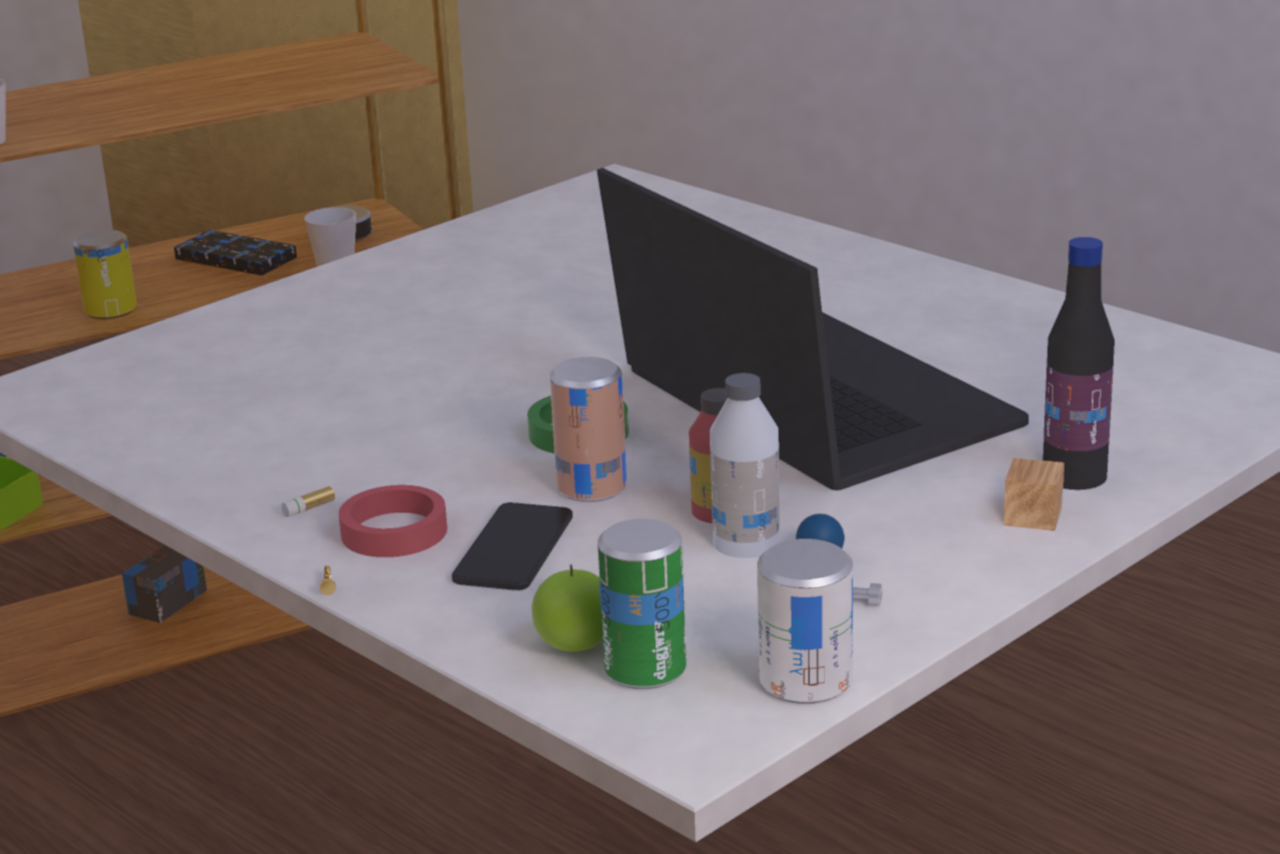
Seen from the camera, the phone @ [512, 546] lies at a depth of 1.9 m.
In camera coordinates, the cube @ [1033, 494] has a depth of 1.9 m.
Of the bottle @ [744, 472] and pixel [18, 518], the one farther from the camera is pixel [18, 518].
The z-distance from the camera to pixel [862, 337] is 2.3 m.
